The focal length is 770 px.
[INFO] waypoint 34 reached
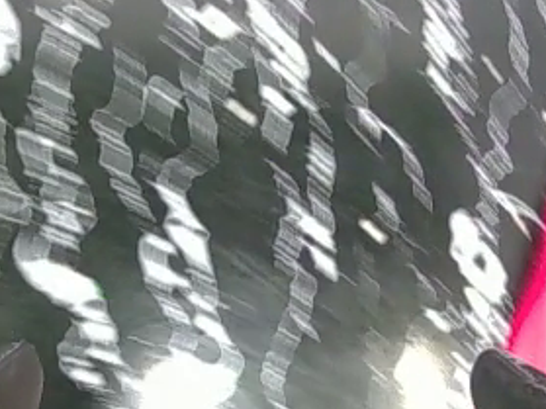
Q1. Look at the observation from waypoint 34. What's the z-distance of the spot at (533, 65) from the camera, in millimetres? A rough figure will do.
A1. 446 millimetres

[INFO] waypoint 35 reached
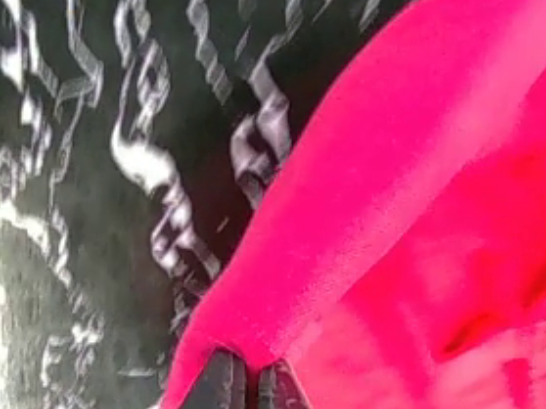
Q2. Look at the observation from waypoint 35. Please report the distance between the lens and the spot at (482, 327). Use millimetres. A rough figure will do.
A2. 352 millimetres

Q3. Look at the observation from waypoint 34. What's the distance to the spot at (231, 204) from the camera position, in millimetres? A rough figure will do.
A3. 367 millimetres

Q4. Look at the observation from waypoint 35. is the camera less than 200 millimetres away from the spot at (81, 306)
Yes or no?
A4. no

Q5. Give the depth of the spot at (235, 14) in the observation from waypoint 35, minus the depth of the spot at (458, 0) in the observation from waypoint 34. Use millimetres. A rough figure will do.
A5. -79 millimetres

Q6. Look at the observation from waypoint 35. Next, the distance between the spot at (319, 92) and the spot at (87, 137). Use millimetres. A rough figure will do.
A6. 110 millimetres

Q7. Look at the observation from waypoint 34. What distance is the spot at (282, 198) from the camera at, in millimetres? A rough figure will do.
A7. 377 millimetres

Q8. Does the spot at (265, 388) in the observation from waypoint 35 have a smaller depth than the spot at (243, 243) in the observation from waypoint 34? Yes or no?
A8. yes

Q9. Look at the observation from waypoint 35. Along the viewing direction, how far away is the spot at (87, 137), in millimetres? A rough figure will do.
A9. 344 millimetres

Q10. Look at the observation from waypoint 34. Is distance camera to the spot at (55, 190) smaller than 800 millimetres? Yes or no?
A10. yes

